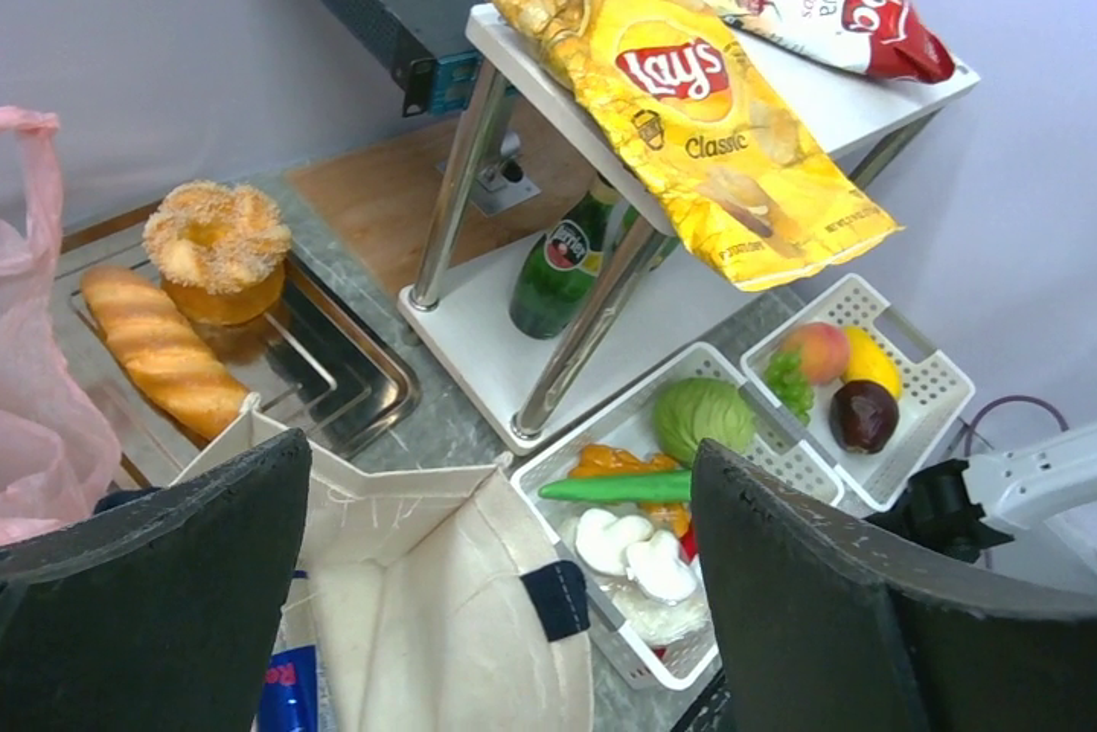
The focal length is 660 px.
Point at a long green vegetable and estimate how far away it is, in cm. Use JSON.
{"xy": [649, 487], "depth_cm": 61.8}
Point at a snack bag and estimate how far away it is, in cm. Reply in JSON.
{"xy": [774, 220], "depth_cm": 37.8}
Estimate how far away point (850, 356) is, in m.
0.81
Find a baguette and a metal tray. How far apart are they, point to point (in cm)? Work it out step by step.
Baguette: at (172, 366), depth ≈ 54.9 cm
Metal tray: at (334, 385), depth ≈ 62.7 cm
Gap in the image plane ≈ 11.5 cm
Depth gap = 62.7 - 54.9 = 7.8 cm
Total distance = √(gap in the image plane² + depth gap²) = √(11.5² + 7.8²) = 13.9 cm
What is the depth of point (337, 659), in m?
0.47
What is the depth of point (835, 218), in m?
0.39
